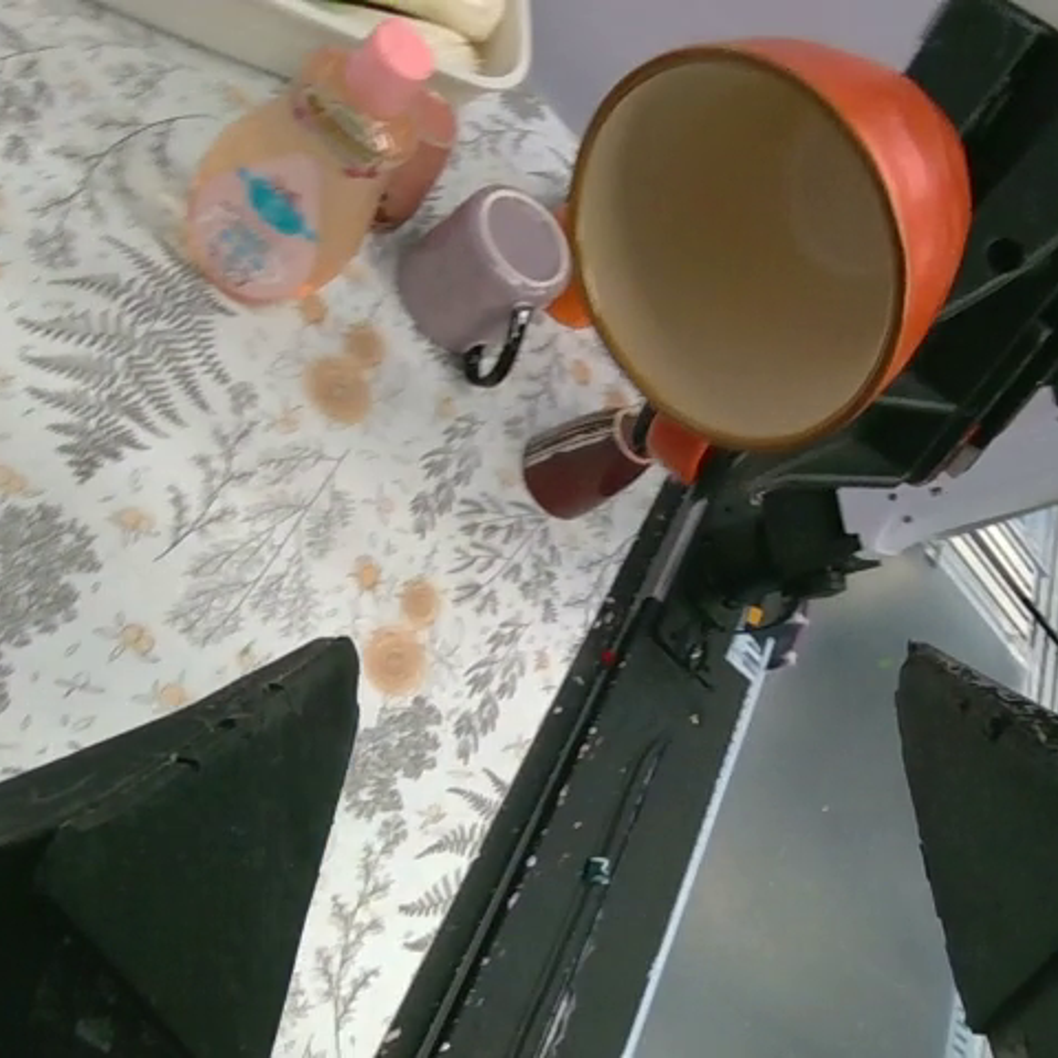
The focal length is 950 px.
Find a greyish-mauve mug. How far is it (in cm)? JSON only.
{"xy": [481, 274], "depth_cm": 60.0}
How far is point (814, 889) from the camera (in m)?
0.75
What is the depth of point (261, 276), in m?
0.54
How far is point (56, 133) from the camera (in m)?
0.52
